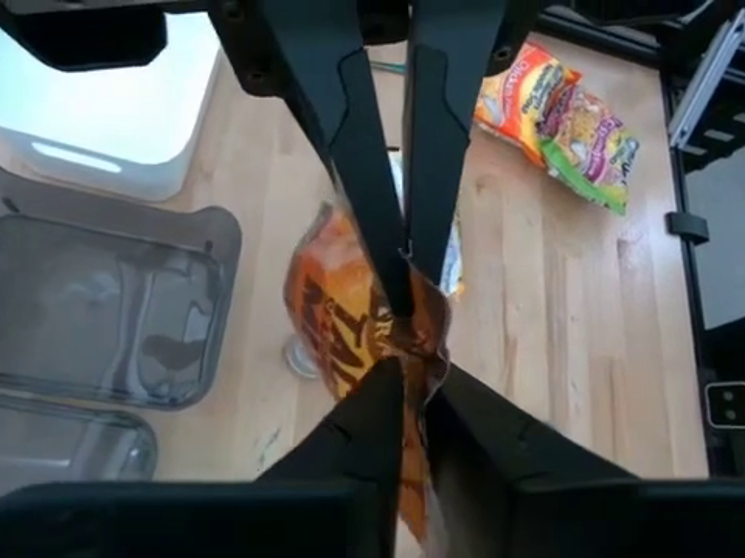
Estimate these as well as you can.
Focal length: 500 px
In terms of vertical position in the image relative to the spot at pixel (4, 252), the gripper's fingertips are further down.
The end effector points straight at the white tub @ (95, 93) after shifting 215mm left and 62mm up.
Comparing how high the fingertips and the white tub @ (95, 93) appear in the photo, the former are lower.
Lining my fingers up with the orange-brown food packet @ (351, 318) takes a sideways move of 13mm left.
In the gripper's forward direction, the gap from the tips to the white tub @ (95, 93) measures 310mm.
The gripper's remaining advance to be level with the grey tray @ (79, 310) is 248mm.
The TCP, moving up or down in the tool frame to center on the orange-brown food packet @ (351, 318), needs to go 4mm up.
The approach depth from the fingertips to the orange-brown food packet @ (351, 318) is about 19mm.
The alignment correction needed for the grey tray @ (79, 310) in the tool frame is 223mm left and 91mm down.
